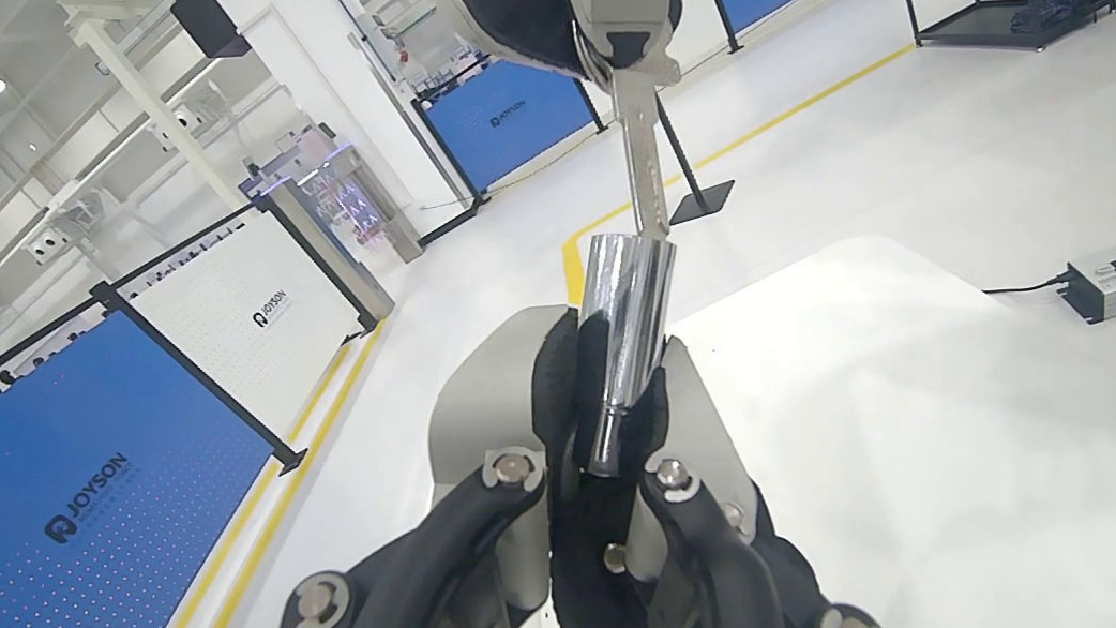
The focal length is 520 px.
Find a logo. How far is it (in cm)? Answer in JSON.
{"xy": [63, 526], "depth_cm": 166.7}
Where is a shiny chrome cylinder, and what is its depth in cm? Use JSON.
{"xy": [620, 345], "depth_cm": 10.9}
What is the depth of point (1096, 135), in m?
1.400
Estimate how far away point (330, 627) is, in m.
0.071
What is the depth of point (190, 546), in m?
2.054
